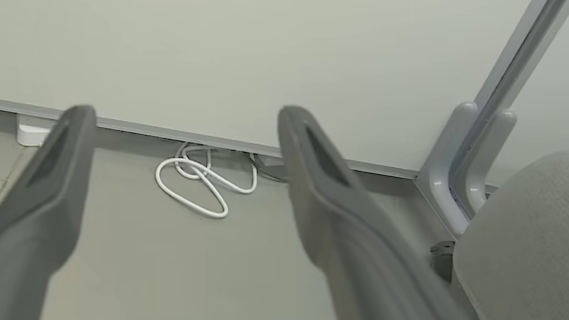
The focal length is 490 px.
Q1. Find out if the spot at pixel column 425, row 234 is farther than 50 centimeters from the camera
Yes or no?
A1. yes

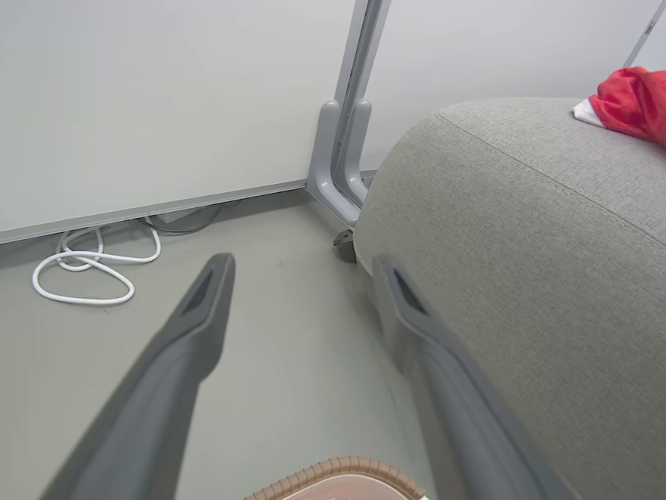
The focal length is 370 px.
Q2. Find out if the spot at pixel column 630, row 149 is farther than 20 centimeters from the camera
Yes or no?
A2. yes

